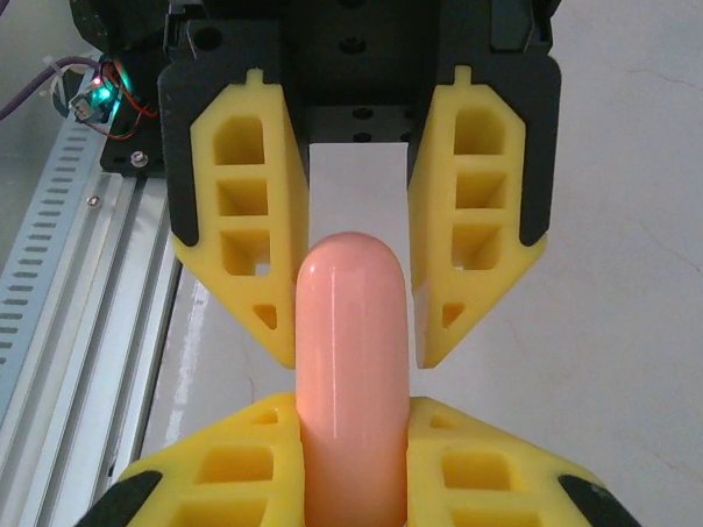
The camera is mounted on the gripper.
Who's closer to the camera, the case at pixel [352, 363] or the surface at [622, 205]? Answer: the case at pixel [352, 363]
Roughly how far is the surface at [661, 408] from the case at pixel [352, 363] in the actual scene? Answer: 33.4 cm
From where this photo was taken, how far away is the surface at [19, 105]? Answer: 41.6 cm
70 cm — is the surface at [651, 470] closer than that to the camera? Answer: yep
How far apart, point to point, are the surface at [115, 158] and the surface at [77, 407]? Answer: 20.0 cm
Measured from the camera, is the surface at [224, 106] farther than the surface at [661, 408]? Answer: nope
